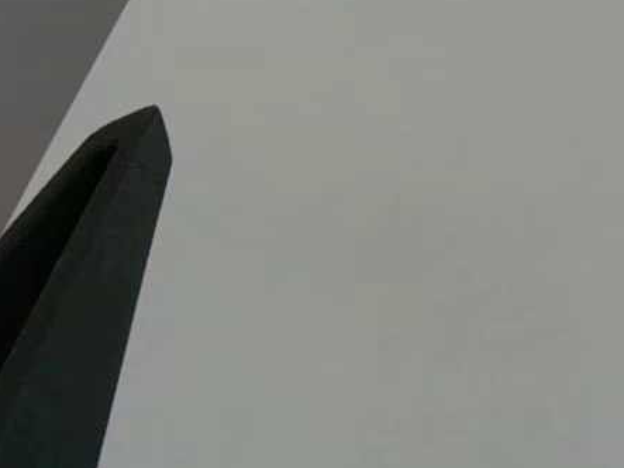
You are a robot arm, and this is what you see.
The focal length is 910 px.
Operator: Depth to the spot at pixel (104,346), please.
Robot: It's roughly 9.6 cm from the lens.
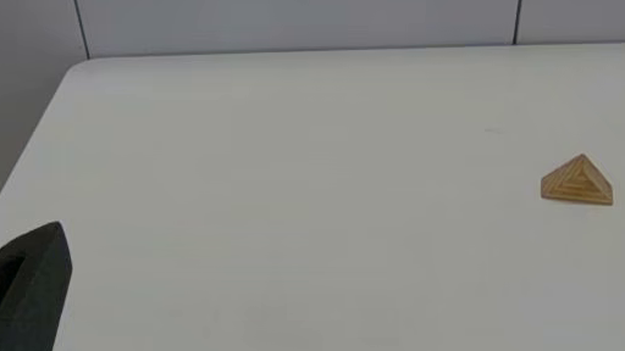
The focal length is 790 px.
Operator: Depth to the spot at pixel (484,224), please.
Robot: It's roughly 52.4 cm from the lens.
